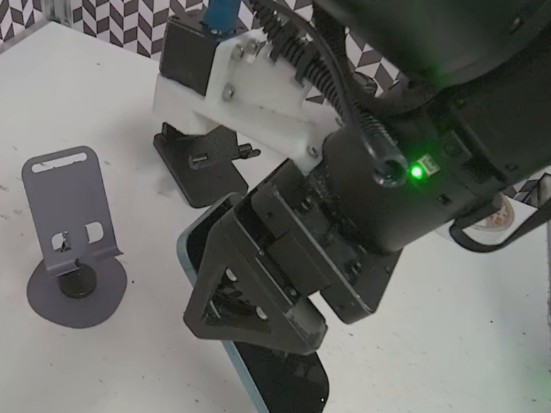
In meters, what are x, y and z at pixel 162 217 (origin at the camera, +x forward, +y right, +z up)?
(0.471, -0.114, -0.012)

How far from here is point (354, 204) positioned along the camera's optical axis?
20.6cm

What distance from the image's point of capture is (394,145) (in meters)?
0.185

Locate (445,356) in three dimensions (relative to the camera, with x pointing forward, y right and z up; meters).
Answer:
(0.448, 0.141, -0.124)

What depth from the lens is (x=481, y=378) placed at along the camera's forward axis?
1.454 feet

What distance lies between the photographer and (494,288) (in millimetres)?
524

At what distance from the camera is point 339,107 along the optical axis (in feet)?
0.625

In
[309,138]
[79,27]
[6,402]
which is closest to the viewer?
[309,138]

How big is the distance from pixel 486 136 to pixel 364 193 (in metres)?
0.044

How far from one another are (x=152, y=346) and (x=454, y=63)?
306mm

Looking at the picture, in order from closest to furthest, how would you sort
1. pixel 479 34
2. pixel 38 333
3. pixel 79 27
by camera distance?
1. pixel 479 34
2. pixel 38 333
3. pixel 79 27

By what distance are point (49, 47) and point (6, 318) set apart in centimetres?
42.6

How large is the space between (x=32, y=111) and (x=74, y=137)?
0.070 metres

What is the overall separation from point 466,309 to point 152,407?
31.1 centimetres

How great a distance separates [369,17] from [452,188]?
0.083 metres

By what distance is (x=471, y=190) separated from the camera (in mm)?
191

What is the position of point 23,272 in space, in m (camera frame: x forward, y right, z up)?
(0.382, -0.220, -0.056)

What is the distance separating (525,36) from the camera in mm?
135

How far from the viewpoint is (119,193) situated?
0.476 m

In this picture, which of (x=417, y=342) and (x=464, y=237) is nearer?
(x=464, y=237)

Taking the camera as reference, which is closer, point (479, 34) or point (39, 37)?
point (479, 34)

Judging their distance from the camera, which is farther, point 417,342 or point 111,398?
point 417,342

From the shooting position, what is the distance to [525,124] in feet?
0.563
